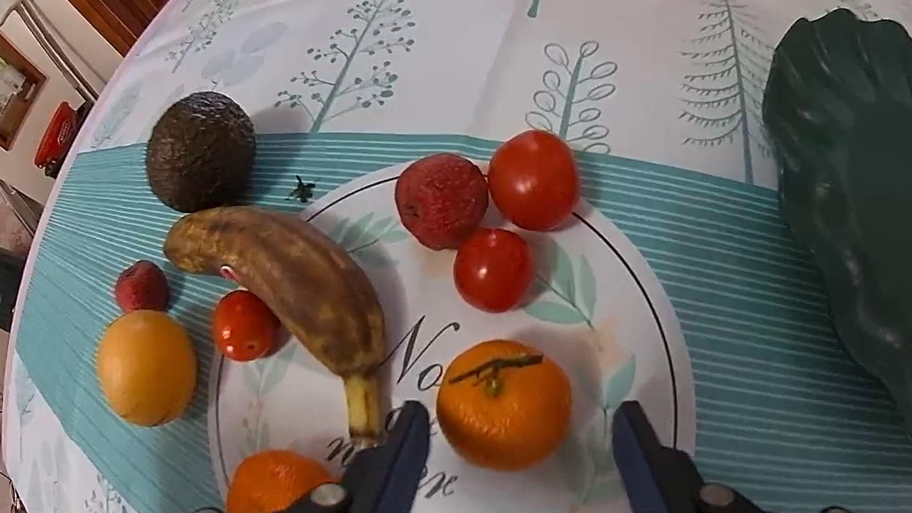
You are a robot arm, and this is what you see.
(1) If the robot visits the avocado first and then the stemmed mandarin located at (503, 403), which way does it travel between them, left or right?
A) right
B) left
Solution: A
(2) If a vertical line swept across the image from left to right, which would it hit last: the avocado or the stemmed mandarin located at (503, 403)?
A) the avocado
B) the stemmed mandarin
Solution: B
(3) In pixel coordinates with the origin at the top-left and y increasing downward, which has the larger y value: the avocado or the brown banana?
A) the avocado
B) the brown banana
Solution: B
